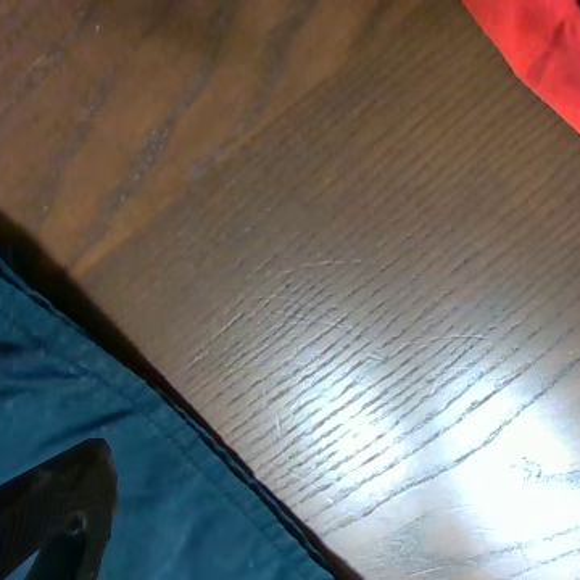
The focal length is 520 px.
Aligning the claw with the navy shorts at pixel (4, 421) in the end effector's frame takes 16.4 centimetres to the left and 7.9 centimetres down.
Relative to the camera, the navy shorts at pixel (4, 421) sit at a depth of 23.1 centimetres.
